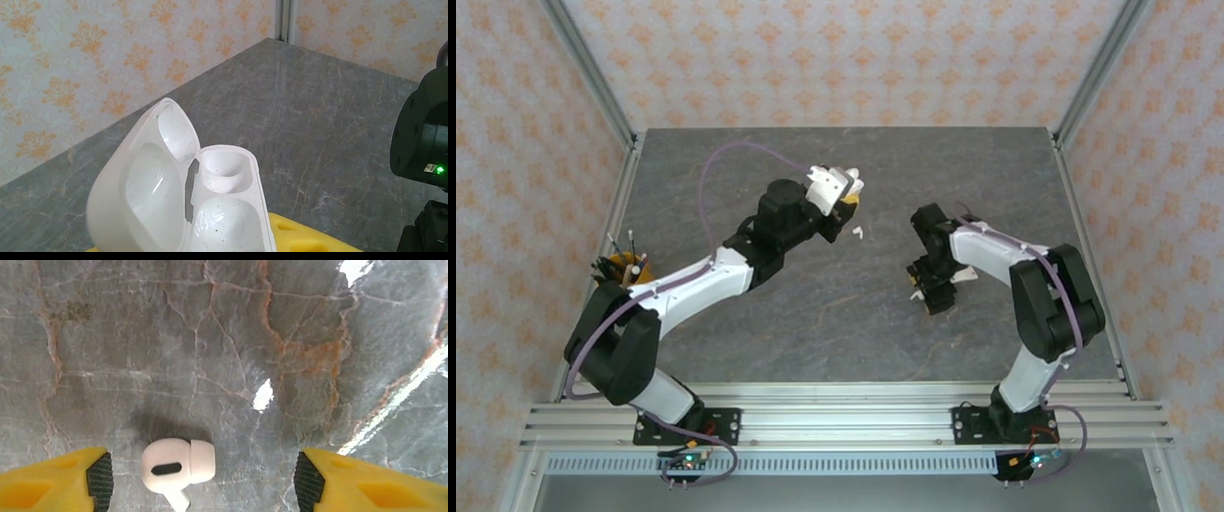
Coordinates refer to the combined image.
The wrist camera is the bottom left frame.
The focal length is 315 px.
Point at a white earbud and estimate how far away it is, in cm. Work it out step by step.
Location: (177, 464)
Edge pixels: (155, 492), (198, 439)
Size in pixels = sqrt((198 - 155)^2 + (492 - 439)^2) = 68 px
True size ≈ 1.9 cm
Distance from the camera = focal length * true size / size in pixels = 315 * 1.9 / 68 = 8.8 cm
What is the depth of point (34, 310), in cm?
7.7
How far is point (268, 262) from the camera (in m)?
0.07
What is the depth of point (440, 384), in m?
0.08
